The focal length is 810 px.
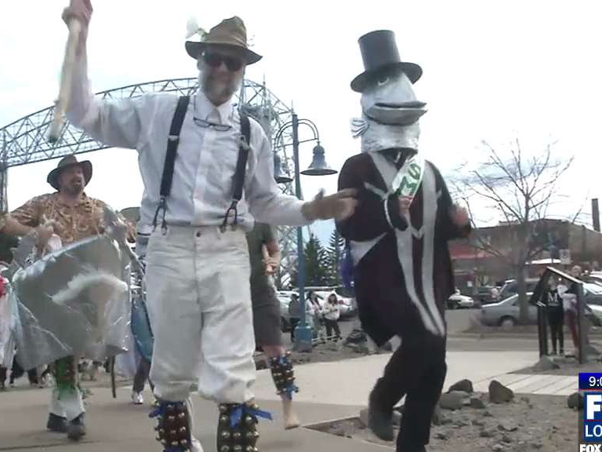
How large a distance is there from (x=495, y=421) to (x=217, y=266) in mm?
3402

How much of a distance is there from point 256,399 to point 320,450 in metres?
2.62

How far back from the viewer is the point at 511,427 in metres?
5.57

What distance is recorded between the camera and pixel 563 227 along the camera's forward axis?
31.7 meters

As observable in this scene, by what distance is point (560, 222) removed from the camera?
29458mm

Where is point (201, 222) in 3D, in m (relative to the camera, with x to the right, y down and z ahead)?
(-0.40, -0.01, 3.23)

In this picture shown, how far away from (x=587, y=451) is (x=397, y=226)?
70.8 inches

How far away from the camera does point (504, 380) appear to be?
8782 millimetres

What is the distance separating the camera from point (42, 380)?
1023 centimetres

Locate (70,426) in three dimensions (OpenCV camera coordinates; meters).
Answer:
(-1.47, 1.28, 5.14)

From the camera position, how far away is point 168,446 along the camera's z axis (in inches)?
127

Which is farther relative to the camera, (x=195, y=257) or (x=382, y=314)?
(x=382, y=314)

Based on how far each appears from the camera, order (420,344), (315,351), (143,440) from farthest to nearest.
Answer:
(315,351) > (143,440) > (420,344)

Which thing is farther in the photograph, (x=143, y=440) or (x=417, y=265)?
(x=143, y=440)

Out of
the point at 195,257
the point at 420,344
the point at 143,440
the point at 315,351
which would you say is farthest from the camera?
the point at 315,351

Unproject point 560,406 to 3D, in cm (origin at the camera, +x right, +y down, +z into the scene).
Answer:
(202, 141, 645)

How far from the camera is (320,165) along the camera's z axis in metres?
14.0

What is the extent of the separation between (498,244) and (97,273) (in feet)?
77.4

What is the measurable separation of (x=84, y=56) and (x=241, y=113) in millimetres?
753

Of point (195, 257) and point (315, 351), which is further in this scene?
point (315, 351)

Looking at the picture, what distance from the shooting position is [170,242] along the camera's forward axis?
3.26 metres

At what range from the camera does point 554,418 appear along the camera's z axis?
5911mm

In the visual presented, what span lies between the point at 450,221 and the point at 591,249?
6273 cm
